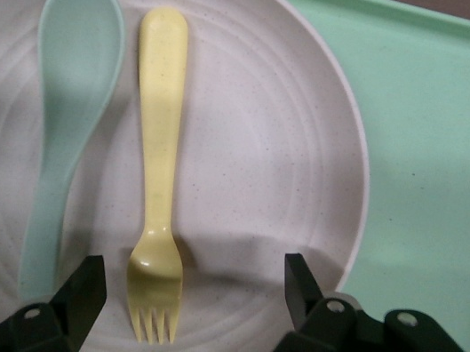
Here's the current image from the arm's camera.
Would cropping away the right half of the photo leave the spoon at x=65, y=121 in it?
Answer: yes
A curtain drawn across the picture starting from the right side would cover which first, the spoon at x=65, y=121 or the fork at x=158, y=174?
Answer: the fork
